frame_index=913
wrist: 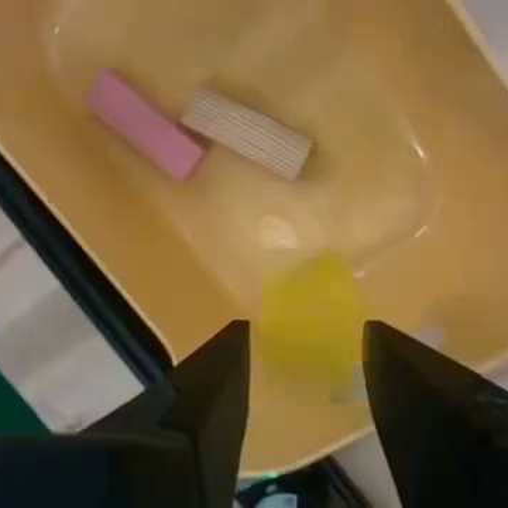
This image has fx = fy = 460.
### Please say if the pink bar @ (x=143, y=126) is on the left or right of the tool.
Left

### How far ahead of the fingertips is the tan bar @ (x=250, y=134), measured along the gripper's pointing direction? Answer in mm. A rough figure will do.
169 mm

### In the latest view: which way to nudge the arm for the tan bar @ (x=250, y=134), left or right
Left

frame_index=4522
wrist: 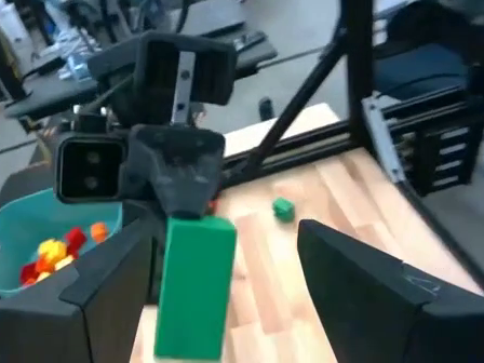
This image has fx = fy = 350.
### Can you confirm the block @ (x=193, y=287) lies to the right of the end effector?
No

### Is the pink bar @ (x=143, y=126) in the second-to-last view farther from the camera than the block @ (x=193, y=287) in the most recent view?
Yes

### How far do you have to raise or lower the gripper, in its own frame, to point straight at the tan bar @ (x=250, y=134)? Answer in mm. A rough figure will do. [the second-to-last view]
33 mm up

